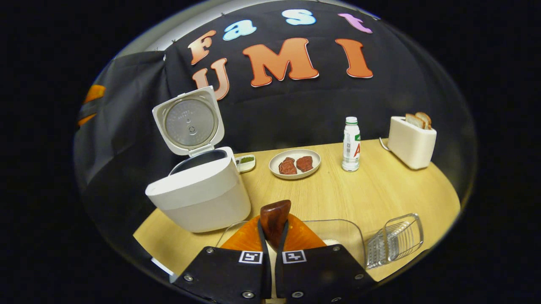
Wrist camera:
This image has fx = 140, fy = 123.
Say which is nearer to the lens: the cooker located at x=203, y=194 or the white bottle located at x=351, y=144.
The cooker
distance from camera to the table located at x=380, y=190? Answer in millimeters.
Approximately 285 mm
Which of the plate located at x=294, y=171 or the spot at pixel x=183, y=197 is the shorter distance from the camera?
The spot at pixel x=183, y=197
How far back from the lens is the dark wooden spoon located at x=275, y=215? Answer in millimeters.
Approximately 103 mm
